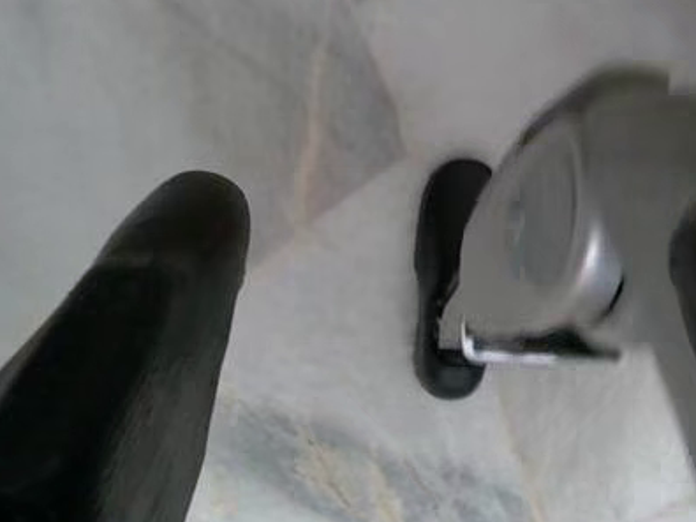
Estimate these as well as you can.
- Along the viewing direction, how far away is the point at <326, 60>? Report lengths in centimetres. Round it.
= 59
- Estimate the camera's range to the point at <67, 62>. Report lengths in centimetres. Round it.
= 60
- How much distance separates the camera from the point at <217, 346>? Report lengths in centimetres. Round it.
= 10
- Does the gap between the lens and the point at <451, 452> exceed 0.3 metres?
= yes
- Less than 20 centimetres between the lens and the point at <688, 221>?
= yes
